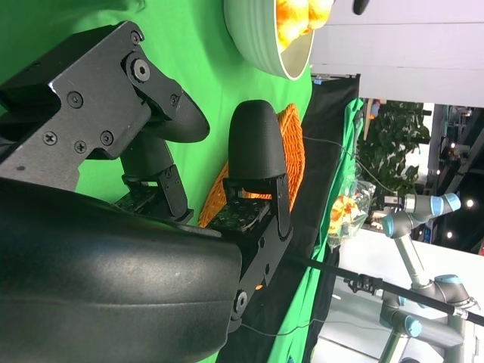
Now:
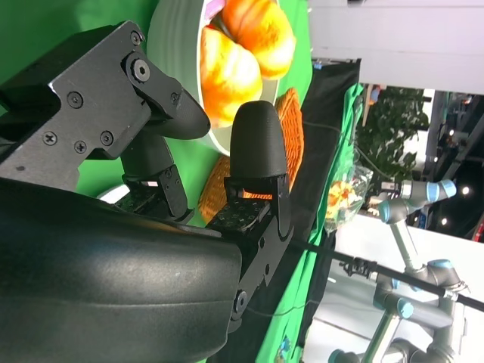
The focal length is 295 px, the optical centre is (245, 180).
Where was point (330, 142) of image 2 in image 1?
[332, 157]
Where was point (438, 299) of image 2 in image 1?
[447, 316]
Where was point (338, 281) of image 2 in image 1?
[343, 298]
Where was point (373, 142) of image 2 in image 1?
[375, 156]
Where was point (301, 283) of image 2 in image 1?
[305, 301]
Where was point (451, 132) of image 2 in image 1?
[453, 145]
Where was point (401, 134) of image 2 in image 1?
[402, 147]
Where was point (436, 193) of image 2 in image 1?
[441, 206]
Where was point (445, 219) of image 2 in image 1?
[450, 233]
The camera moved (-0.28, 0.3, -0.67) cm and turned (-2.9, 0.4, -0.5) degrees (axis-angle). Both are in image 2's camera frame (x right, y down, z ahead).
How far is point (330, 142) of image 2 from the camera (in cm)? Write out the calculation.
In image 1: (332, 157)
Lens distortion: small
With the camera's turn undone = (332, 157) rotated by (2.9, -0.4, 0.5) degrees = (330, 143)
Parallax in y = 143 - 142 = 1 px, too small to triangulate
Depth by eye ≈ 108.7 cm
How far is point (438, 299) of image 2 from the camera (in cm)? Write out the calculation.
In image 1: (447, 316)
Lens distortion: small
With the camera's turn undone = (447, 316) rotated by (2.9, -0.4, 0.5) degrees = (439, 299)
Parallax in x = 439 - 438 = 1 px, too small to triangulate
Depth by eye ≈ 156.2 cm
